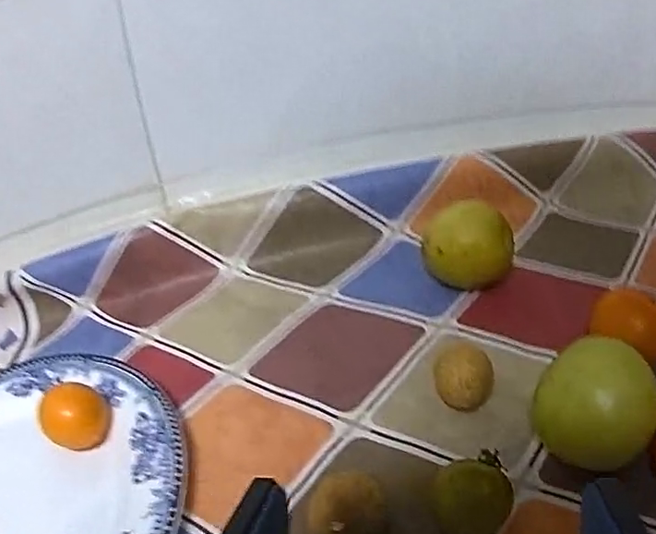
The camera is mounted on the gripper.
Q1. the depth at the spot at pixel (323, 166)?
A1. approx. 14.9 inches

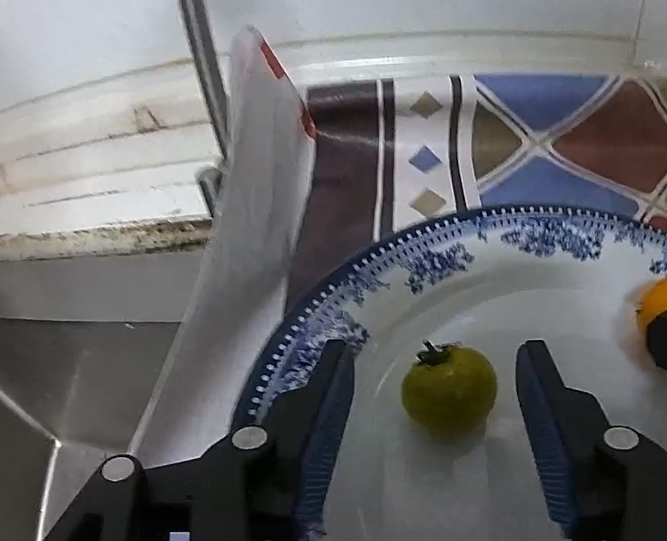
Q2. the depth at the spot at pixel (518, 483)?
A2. approx. 4.8 inches

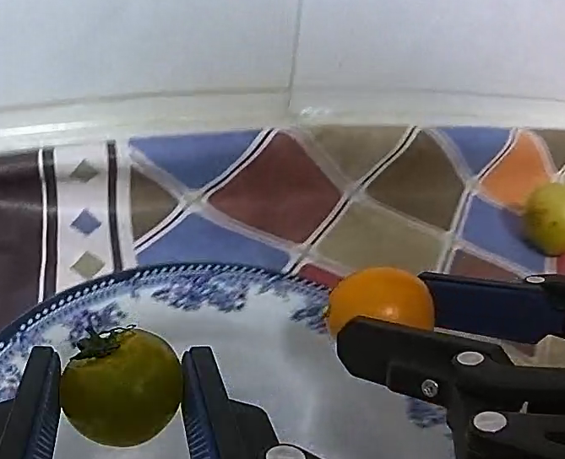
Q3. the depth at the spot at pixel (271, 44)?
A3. approx. 11.8 inches

